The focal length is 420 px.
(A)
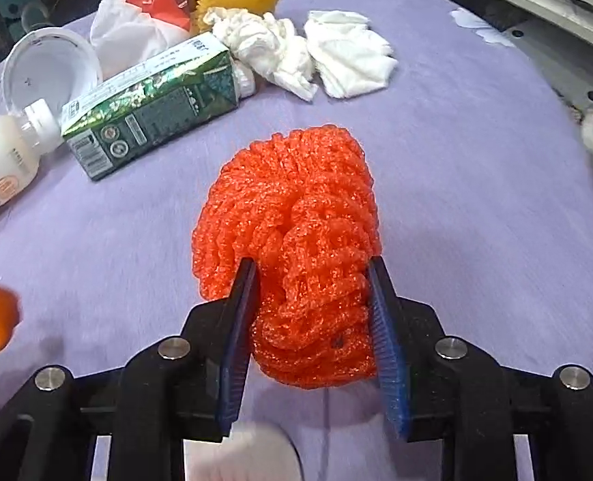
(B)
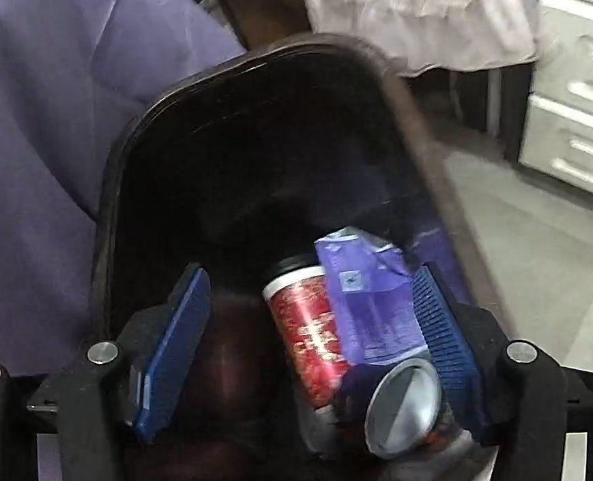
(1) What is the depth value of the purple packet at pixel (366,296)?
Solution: 0.419 metres.
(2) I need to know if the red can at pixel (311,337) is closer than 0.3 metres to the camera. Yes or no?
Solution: No.
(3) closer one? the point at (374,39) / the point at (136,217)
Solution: The point at (136,217).
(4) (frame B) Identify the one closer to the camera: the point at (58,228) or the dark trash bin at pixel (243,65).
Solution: The point at (58,228).
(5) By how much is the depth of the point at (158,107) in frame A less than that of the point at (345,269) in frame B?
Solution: 0.193 metres.
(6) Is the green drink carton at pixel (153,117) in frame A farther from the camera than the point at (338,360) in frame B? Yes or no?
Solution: No.
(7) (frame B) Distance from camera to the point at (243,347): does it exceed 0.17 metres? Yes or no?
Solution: Yes.
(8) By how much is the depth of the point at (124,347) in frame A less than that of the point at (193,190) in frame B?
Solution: 0.181 metres.
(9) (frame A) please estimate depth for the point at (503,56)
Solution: 0.259 metres.
